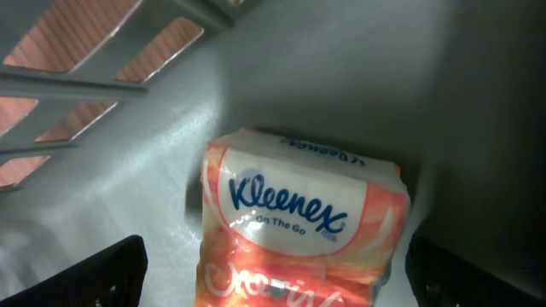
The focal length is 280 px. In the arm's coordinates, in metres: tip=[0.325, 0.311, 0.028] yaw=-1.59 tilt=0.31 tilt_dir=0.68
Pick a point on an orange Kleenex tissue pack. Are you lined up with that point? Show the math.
Orange Kleenex tissue pack: at (305, 201)
Where the gripper would land: (272, 251)
Error right in the image ≈ 0.012 m
Error up in the image ≈ 0.028 m
Image right, in the arm's axes = (cos(yaw), sin(yaw)) = (cos(-1.59), sin(-1.59)) = (-0.019, -1.000)
Image up, in the arm's axes = (-sin(yaw), cos(yaw)) = (1.000, -0.019)
Move = error right × image right + error up × image up = 0.012 × (-0.019, -1.000) + 0.028 × (1.000, -0.019) = (0.028, -0.013) m
Target = tip + move = (0.325, 0.311) + (0.028, -0.013) = (0.353, 0.298) m
Distance to move = √(0.028² + (-0.013)²) = 0.031 m
Lined up (within 0.02 m)? 0.031 ≥ 0.02, so no
